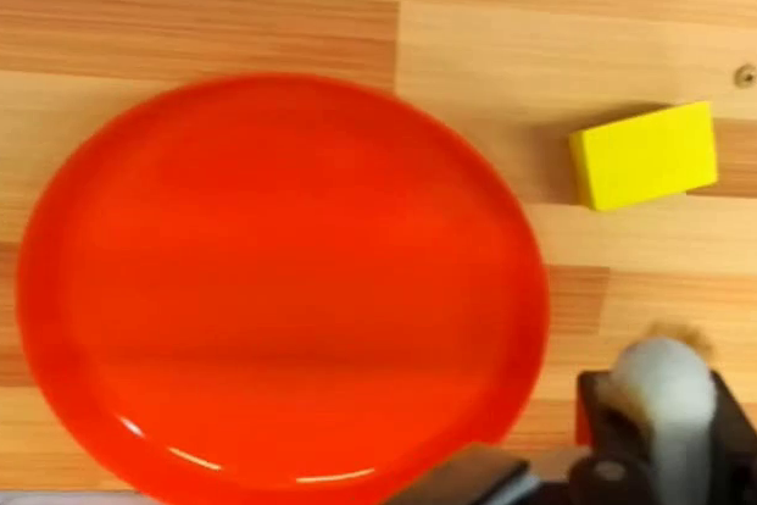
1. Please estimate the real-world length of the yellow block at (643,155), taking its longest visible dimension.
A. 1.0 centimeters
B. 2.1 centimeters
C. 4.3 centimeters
C
